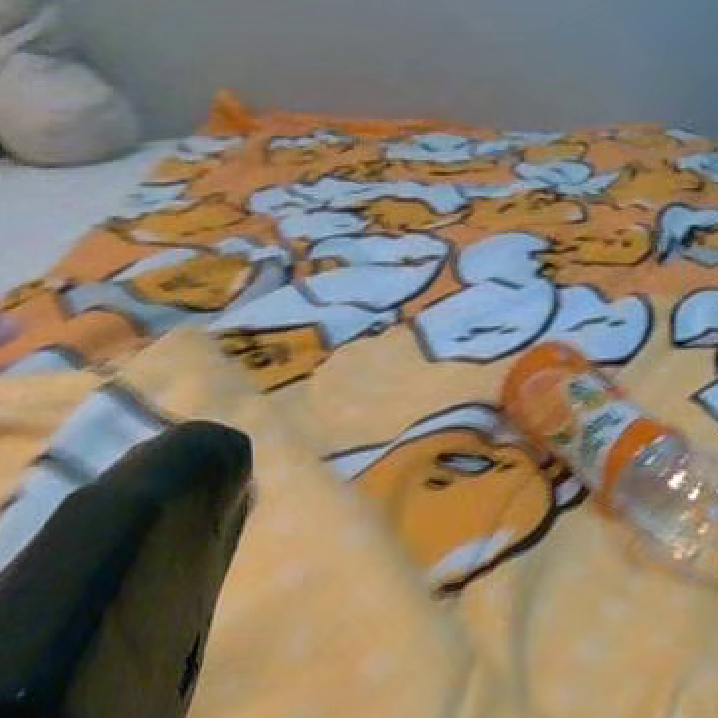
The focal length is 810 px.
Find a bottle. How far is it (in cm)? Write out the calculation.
Location: (673, 491)
Edges: (619, 516), (687, 441)
Span in pixels = sqrt((687 - 619)**2 + (516 - 441)**2) = 101 px
Actual span ~ 5.0 cm
Distance = focal length * actual span / span in pixels = 810 * 5.0 / 101 = 40.1 cm
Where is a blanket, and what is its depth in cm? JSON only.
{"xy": [457, 679], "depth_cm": 26.4}
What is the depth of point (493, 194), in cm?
92.2
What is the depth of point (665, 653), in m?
0.319
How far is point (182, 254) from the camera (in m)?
0.753
